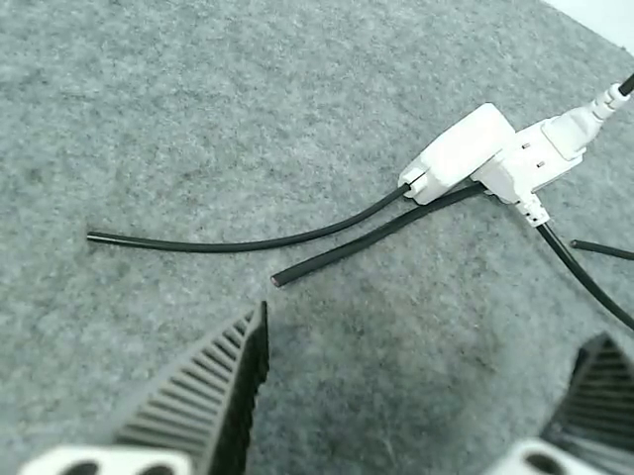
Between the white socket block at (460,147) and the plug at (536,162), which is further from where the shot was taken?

the plug

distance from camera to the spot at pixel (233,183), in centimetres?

18.5 cm

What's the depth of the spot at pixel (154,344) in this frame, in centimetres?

14.8 cm

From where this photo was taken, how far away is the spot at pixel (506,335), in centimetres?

19.5 cm

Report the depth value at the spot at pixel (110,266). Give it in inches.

6.1 in

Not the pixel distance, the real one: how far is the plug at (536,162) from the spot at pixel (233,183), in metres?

0.150 m

